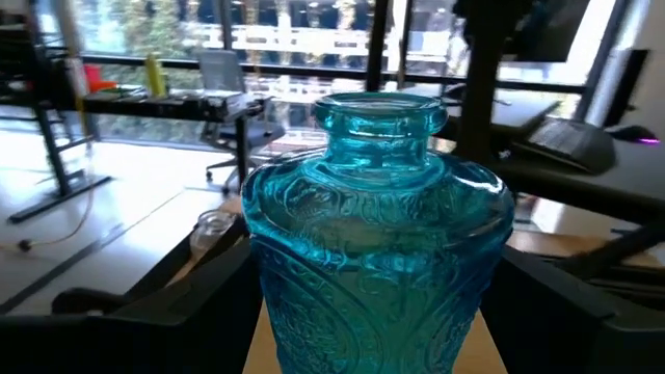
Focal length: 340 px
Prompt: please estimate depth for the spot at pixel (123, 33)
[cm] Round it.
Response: 297 centimeters

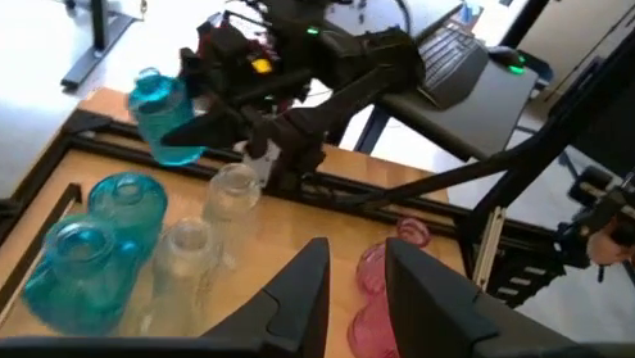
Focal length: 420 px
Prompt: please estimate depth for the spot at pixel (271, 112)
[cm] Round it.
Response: 50 centimeters

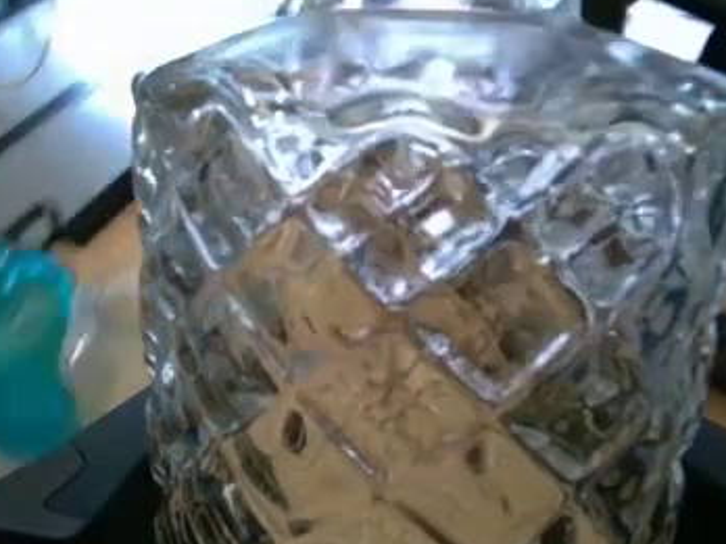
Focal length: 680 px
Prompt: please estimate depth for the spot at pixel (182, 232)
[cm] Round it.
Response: 7 centimeters

